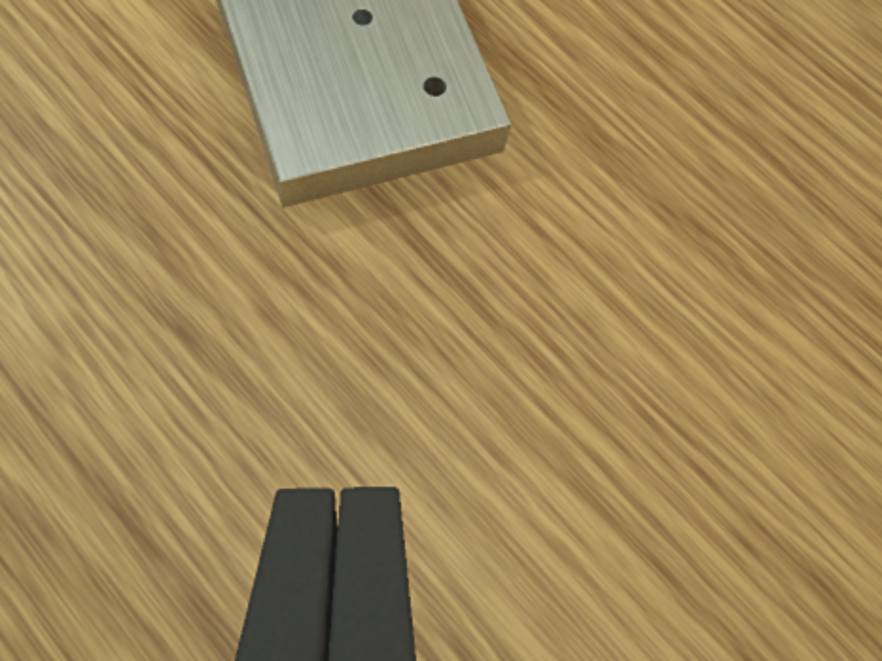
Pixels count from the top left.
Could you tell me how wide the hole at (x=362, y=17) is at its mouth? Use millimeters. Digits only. 7
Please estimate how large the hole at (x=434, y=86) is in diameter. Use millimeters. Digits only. 8
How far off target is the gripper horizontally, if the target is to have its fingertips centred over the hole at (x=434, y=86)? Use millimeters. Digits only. 170
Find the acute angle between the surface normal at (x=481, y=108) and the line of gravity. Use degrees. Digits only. 0
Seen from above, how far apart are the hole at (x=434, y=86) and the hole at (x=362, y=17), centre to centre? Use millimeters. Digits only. 36
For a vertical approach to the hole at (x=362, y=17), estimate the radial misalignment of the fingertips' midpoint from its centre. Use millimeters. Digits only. 195
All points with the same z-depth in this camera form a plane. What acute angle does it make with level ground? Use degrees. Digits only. 23
